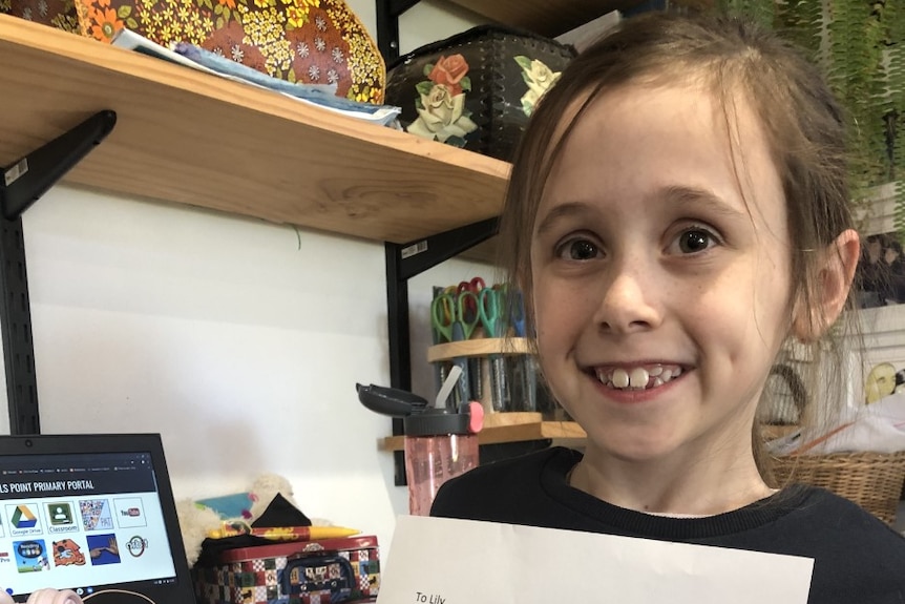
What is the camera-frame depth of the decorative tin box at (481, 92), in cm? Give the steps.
Edges: (388, 66), (534, 108)
Actual size across the line of sight ≈ 18.4 cm
Size in the image = sqrt((534 - 388)^2 + (108 - 66)^2) = 152 px
Focal length ≈ 810 px
Distance = focal length * actual size / size in the image = 810 * 18.4 / 152 = 98.1 cm
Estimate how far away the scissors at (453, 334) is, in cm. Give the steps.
Edges: (452, 285), (454, 404)
Actual size across the line of sight ≈ 15.8 cm
Size in the image = sqrt((454 - 452)^2 + (404 - 285)^2) = 119 px
Distance = focal length * actual size / size in the image = 810 * 15.8 / 119 = 107.5 cm
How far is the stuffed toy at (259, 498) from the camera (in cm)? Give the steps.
Edges: (181, 534), (294, 498)
Actual size across the line of sight ≈ 13.3 cm
Size in the image = sqrt((294 - 181)^2 + (534 - 498)^2) = 119 px
Distance = focal length * actual size / size in the image = 810 * 13.3 / 119 = 90.5 cm
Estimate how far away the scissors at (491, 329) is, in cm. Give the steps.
Edges: (492, 286), (497, 411)
Actual size across the line of sight ≈ 16.2 cm
Size in the image = sqrt((497 - 492)^2 + (411 - 286)^2) = 125 px
Distance = focal length * actual size / size in the image = 810 * 16.2 / 125 = 105.0 cm
